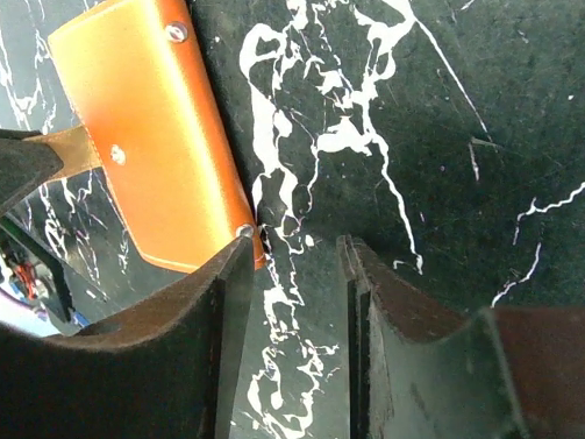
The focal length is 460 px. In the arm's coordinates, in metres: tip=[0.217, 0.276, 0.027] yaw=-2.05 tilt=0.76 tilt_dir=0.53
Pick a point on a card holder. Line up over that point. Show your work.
Card holder: pixel (149, 124)
Spot straight below the gripper: (318, 227)
Gap right in the image ≈ -0.063 m
Gap up in the image ≈ 0.028 m
Image right, in the arm's axes = (cos(yaw), sin(yaw)) = (cos(-2.05), sin(-2.05)) = (-0.461, -0.887)
Image up, in the arm's axes = (-sin(yaw), cos(yaw)) = (0.887, -0.461)
Move = gap right · image right + gap up · image up = -0.063 · (-0.461, -0.887) + 0.028 · (0.887, -0.461) = (0.054, 0.043) m
New position = tip + move = (0.217, 0.276) + (0.054, 0.043) = (0.271, 0.319) m
Length of the move = √(0.054² + 0.043²) = 0.069 m
Lined up before the move (within 0.02 m)? 0.069 ≥ 0.02, so no
